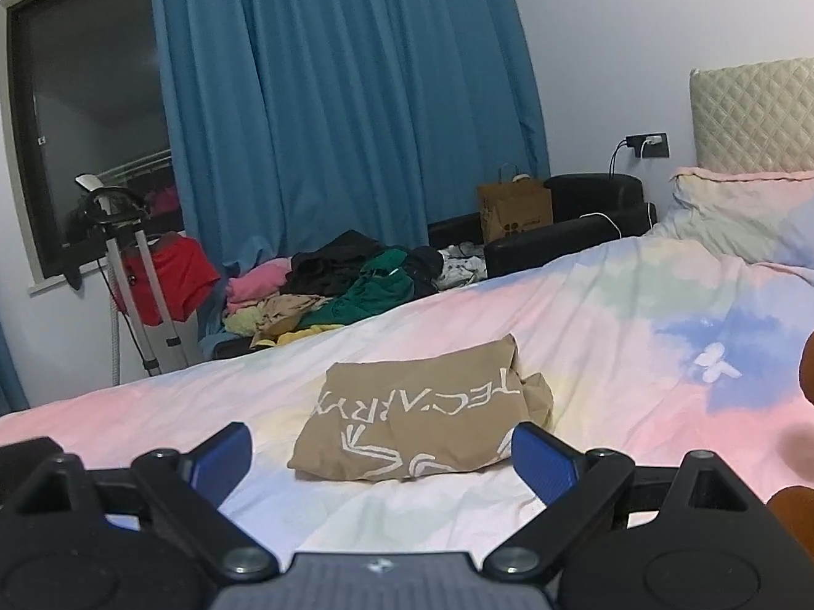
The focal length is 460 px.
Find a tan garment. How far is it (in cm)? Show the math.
Position in the image: (444, 414)
Edges: (300, 434), (551, 393)
Apparent size = √((551 - 300)² + (434 - 393)²) = 254 px
Real size ≈ 26.6 cm
Depth = focal length × real size / apparent size = 460 × 26.6 / 254 = 48.2 cm
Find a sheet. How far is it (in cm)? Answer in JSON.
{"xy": [663, 347], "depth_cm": 50.1}
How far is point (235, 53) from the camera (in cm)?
148.5
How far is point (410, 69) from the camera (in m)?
1.683
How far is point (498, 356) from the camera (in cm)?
53.1
